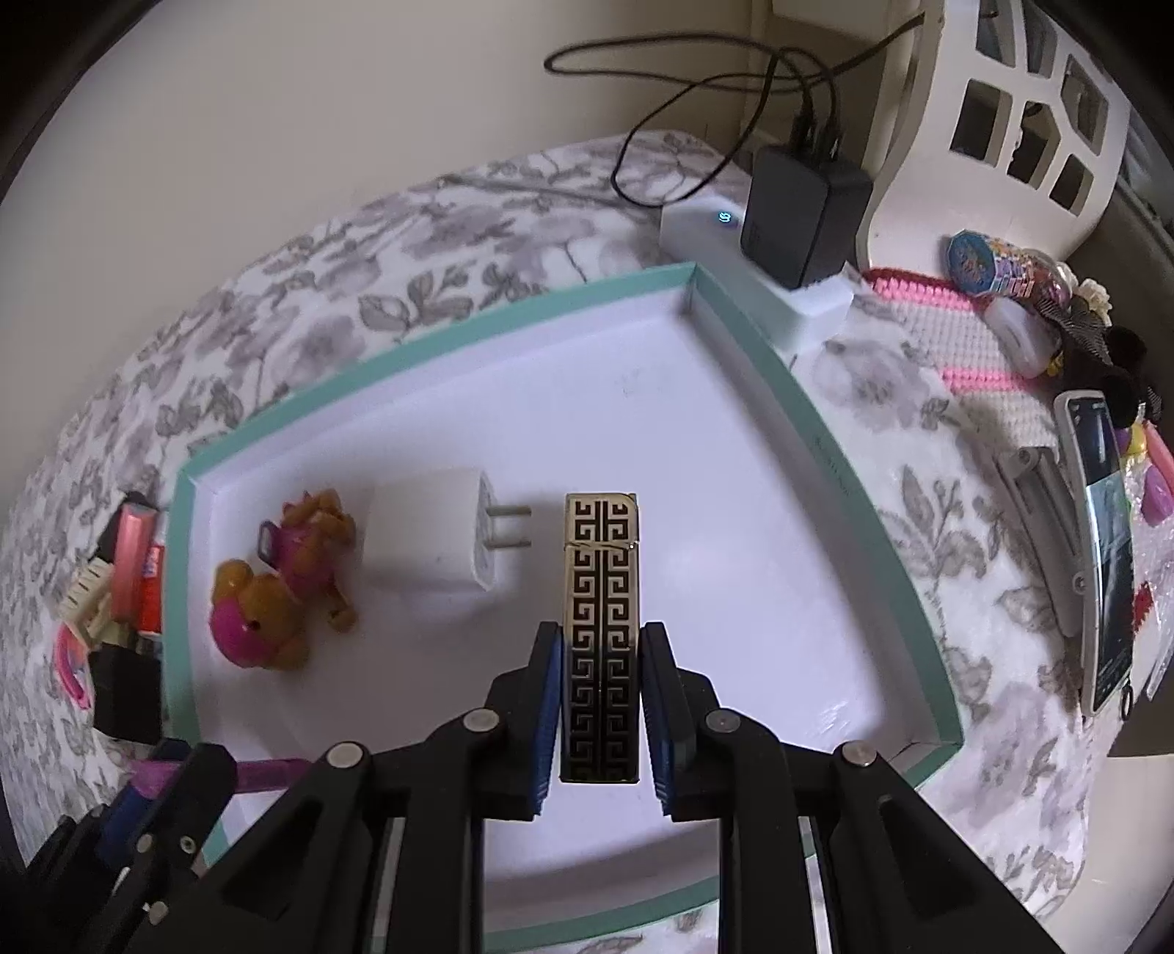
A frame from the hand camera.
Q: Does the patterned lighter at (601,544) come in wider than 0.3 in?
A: yep
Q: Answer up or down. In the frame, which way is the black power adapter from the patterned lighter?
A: up
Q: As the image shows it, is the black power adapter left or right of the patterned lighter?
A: right
